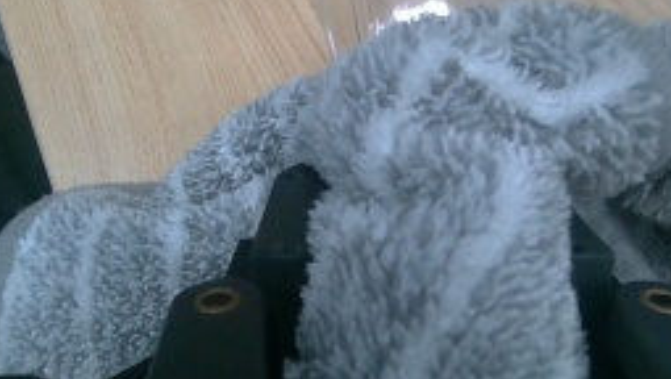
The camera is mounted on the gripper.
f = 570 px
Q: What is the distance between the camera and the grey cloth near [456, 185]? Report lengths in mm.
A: 76
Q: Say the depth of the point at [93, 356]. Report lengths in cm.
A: 10.4
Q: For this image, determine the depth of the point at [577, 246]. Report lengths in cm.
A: 7.8
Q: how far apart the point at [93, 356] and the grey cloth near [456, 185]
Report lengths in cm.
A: 7.2
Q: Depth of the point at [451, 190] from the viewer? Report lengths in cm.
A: 7.6
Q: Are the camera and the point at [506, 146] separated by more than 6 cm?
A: yes
